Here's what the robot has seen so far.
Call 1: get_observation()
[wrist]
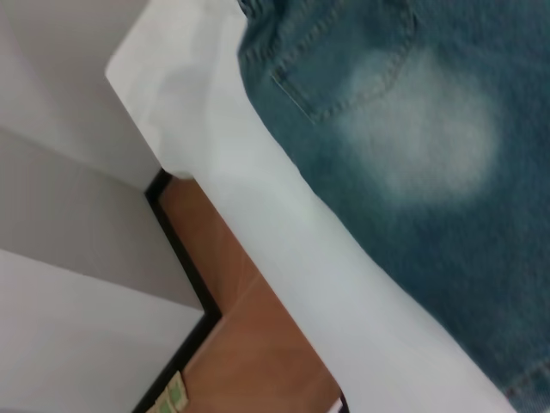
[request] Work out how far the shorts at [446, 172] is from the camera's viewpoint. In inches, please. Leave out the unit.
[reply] 13.0
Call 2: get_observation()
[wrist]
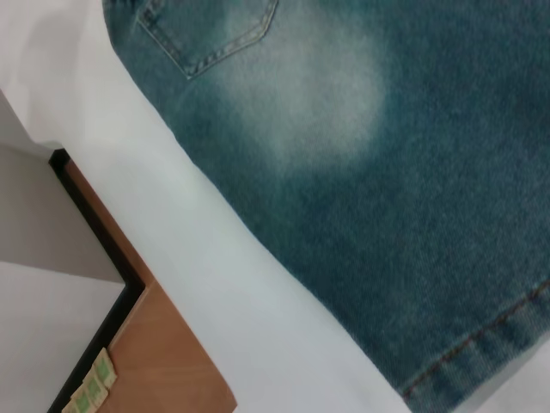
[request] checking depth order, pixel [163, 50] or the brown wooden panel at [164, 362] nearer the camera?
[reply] pixel [163, 50]
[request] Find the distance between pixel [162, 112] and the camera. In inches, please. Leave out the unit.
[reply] 15.2
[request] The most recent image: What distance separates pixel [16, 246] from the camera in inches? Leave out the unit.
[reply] 52.9
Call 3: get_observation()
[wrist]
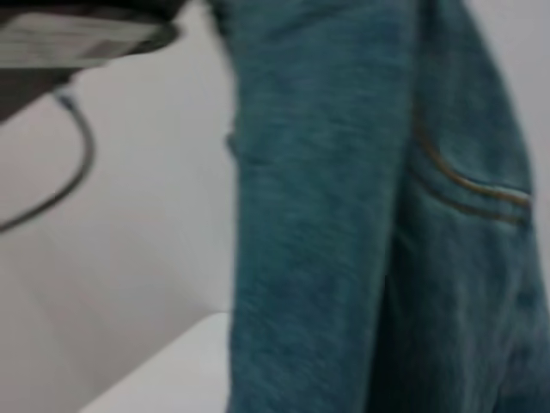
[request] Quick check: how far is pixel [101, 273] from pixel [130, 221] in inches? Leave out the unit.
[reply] 7.8
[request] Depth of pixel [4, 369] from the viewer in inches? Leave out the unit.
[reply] 44.8
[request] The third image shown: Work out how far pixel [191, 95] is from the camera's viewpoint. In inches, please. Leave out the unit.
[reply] 21.8
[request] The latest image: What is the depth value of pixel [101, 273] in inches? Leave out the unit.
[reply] 36.1
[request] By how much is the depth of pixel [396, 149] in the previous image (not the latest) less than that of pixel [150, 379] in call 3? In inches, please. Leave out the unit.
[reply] 15.2
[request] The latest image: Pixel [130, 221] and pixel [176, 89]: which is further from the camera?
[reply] pixel [130, 221]
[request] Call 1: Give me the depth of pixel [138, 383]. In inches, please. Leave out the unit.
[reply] 62.9
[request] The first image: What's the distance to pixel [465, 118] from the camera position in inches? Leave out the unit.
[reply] 13.2
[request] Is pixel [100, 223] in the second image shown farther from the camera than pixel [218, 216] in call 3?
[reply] yep
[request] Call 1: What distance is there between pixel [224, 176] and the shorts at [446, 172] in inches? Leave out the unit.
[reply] 9.3
